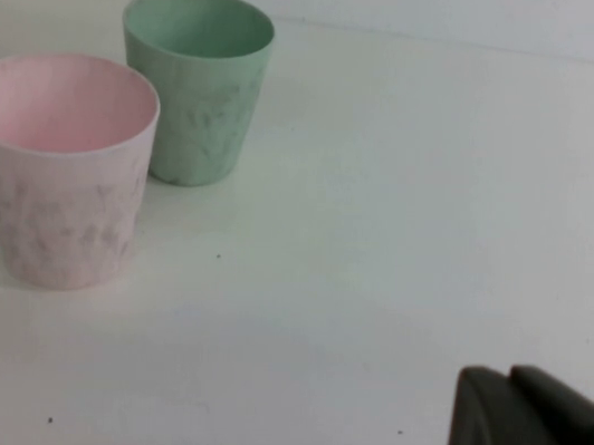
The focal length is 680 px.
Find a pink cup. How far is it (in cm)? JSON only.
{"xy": [59, 125], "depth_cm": 32.2}
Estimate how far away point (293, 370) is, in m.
0.305
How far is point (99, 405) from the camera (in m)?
0.276
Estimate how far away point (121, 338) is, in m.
0.302
